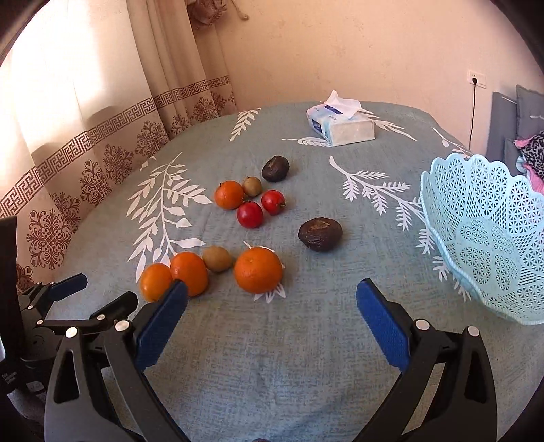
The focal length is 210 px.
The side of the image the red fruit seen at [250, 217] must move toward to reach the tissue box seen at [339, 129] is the right.
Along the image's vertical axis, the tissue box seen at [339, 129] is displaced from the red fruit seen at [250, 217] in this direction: up.
